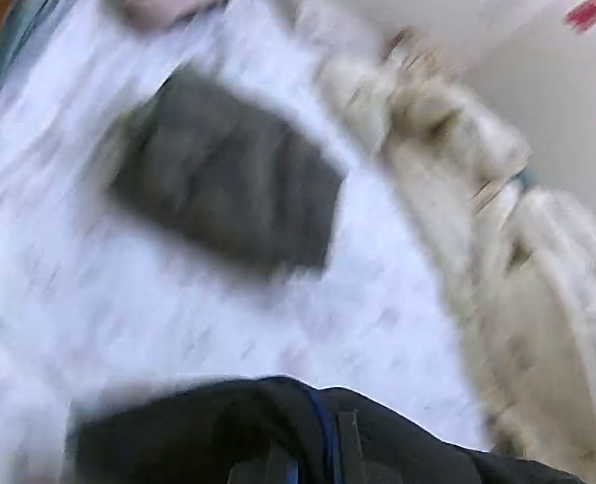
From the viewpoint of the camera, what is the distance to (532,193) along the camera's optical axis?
1108 mm

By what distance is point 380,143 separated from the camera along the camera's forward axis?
1135mm

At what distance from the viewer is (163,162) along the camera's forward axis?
49.5 cm

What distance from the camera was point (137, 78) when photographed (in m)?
0.661

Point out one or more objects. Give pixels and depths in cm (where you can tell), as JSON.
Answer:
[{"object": "black pants", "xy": [187, 434]}, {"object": "grey folded garment", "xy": [232, 182], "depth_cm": 55.9}, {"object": "white floral bed", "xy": [80, 304], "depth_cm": 41.1}]

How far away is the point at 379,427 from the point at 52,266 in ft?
1.236

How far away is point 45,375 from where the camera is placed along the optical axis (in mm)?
336

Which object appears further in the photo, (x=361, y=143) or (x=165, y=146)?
(x=361, y=143)

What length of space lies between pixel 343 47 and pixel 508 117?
0.720 meters

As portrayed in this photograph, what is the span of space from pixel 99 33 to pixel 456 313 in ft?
2.840

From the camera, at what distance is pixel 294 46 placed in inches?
49.39

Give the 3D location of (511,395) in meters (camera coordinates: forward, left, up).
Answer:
(0.816, -0.418, -0.290)

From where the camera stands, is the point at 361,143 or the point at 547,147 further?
the point at 547,147

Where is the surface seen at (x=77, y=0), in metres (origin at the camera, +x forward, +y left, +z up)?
(0.657, 0.369, 0.420)

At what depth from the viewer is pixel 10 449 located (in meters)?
0.272

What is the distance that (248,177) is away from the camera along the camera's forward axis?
22.40 inches

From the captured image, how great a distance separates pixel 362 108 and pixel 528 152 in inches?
19.28
